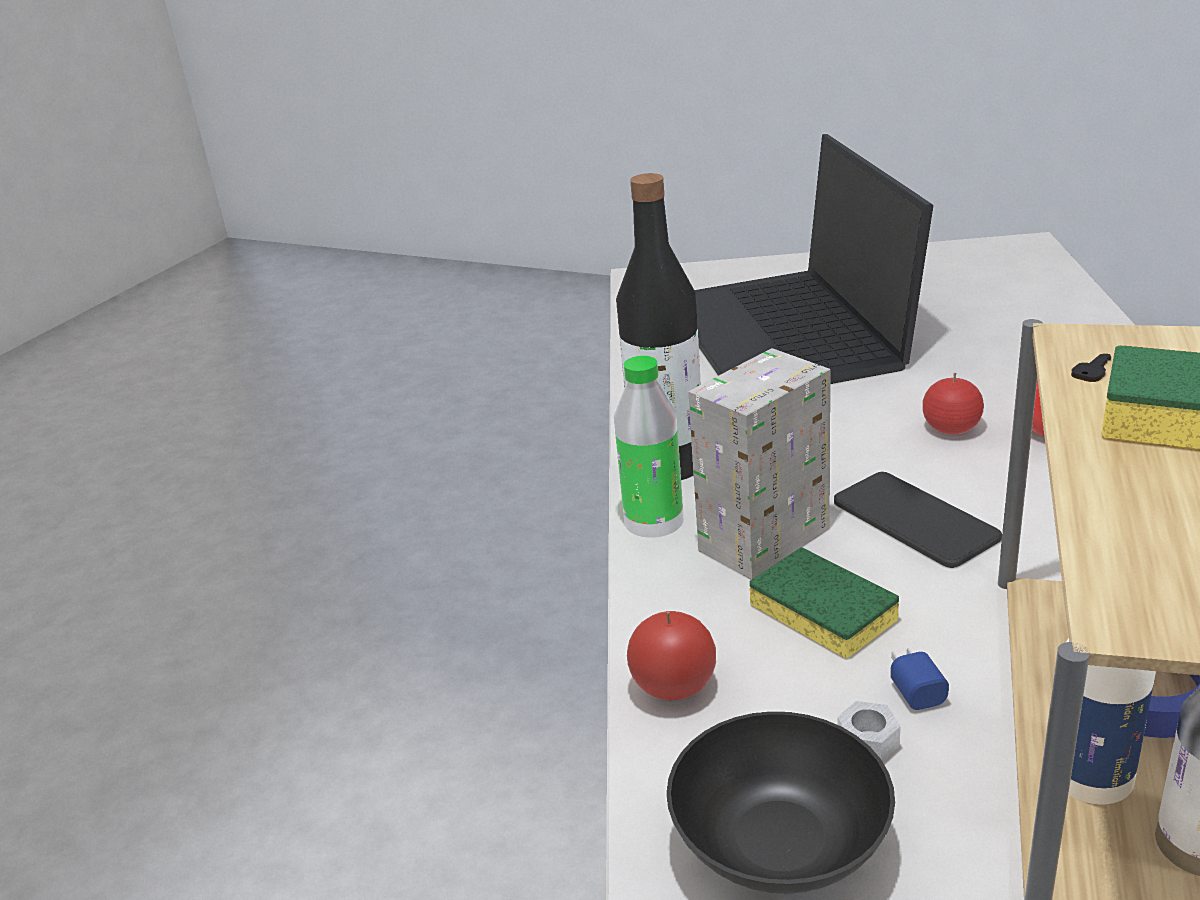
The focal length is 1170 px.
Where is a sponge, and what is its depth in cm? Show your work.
Position in the image: (824, 601)
Endpoints: (762, 572), (882, 631)
Size in the image = √((882 - 762)² + (631 - 572)²) = 134 px
Physical size ≈ 11.1 cm
Distance = focal length × physical size / size in the image = 1170 × 11.1 / 134 = 96.9 cm
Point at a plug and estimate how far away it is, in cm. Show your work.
Position in the image: (919, 680)
Endpoints: (903, 655), (936, 705)
Size in the image = √((936 - 903)² + (705 - 655)²) = 60 px
Physical size ≈ 4.3 cm
Distance = focal length × physical size / size in the image = 1170 × 4.3 / 60 = 83.8 cm
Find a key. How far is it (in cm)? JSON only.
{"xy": [1091, 369], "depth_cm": 78.9}
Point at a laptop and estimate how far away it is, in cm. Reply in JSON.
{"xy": [840, 282], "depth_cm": 147.7}
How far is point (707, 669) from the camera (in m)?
0.879
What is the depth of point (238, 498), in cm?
308.4
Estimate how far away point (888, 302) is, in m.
1.347
